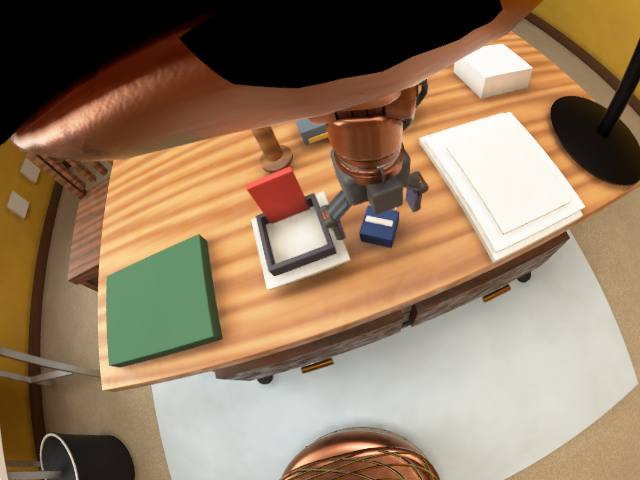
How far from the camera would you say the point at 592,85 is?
1.486m

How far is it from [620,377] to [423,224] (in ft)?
4.331

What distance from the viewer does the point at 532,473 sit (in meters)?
0.760

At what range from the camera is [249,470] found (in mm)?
1001

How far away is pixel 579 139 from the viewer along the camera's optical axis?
476mm

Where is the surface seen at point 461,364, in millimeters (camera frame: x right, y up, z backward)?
(540, -475, -1032)

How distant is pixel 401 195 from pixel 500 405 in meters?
1.103

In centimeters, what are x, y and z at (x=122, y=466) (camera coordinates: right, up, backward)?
(-95.9, -110.0, -100.0)

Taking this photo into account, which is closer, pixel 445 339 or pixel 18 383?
pixel 445 339

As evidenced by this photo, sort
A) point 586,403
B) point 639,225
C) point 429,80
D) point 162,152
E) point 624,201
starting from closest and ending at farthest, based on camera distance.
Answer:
1. point 429,80
2. point 162,152
3. point 586,403
4. point 639,225
5. point 624,201

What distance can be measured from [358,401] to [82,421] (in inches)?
63.73

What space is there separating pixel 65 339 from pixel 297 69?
7.595ft

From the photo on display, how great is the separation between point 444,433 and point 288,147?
109.7 centimetres

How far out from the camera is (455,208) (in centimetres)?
50.1

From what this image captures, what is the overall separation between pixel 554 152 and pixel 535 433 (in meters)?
1.045

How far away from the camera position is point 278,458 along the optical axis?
3.310 ft

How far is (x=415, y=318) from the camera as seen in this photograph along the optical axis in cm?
84.7

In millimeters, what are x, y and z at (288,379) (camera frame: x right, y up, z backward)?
(-126, -558, -1150)

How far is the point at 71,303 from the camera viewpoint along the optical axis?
160.1 cm

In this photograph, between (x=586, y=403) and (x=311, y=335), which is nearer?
(x=311, y=335)

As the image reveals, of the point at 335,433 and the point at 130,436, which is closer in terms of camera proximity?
the point at 335,433

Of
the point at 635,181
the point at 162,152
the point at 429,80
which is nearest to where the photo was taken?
the point at 635,181

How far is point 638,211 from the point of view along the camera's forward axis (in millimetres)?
1061
